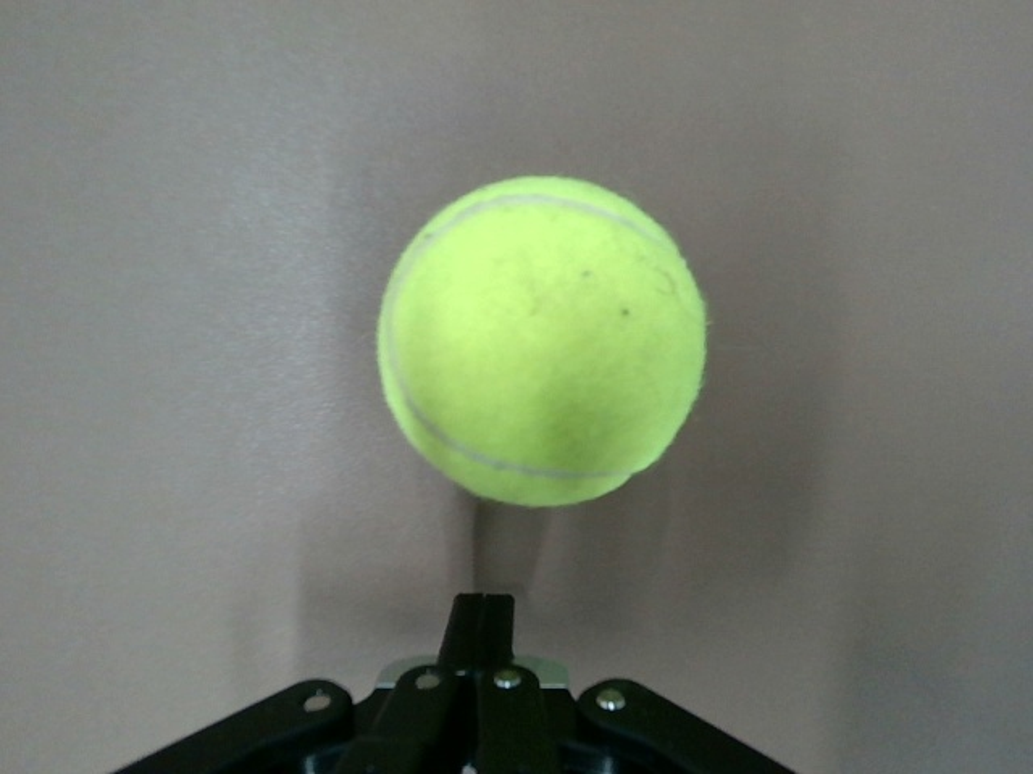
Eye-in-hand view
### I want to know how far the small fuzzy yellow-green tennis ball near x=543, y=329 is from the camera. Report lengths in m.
0.103

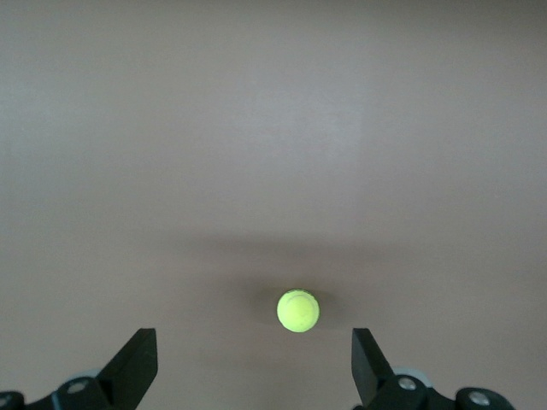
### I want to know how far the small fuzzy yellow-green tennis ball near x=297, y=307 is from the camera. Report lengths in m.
0.505

